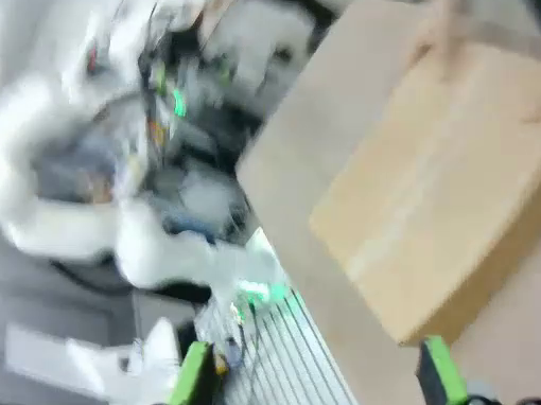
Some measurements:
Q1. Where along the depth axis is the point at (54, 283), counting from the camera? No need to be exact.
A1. Approximately 12 ft.

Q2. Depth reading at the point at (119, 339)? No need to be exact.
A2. Approximately 12 ft.

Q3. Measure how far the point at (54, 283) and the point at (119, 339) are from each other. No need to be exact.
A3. Approximately 3 ft.

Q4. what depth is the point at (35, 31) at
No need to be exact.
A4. Approximately 13 ft.

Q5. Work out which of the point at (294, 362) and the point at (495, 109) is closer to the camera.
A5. The point at (495, 109).

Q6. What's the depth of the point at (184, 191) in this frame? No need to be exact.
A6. Approximately 8 ft.

